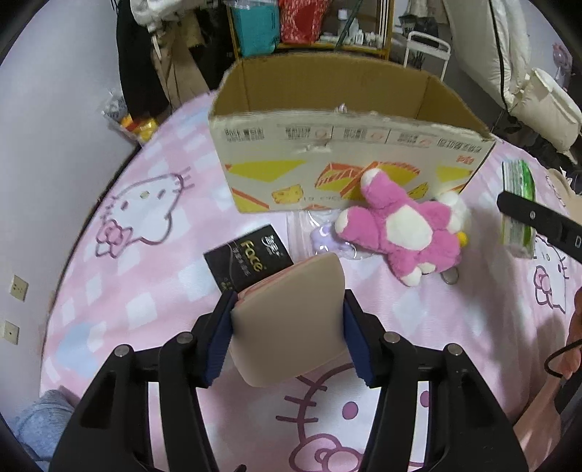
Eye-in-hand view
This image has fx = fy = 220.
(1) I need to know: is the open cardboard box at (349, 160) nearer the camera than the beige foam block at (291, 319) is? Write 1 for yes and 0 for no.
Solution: 0
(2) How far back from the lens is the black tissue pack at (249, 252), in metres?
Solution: Around 0.179 metres
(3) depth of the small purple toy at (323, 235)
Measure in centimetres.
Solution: Around 20.5 centimetres
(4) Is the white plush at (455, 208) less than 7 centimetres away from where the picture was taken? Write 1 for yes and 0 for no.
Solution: 0
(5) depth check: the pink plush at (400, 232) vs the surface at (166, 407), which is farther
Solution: The pink plush at (400, 232)
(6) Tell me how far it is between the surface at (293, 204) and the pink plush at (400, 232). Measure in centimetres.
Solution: Around 9.9 centimetres
